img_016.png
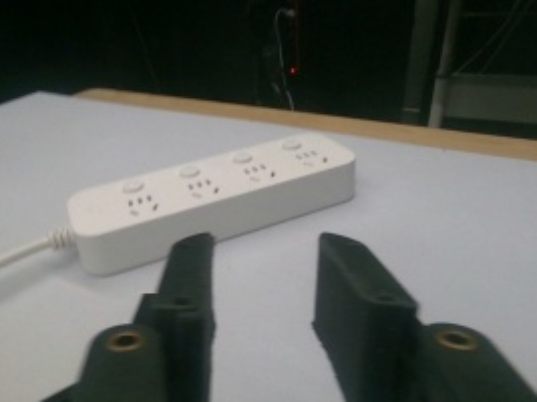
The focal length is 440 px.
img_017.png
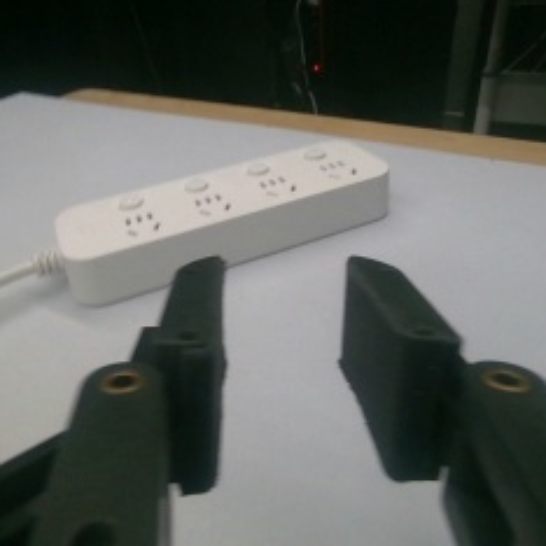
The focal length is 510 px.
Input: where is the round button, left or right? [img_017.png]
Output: Left.
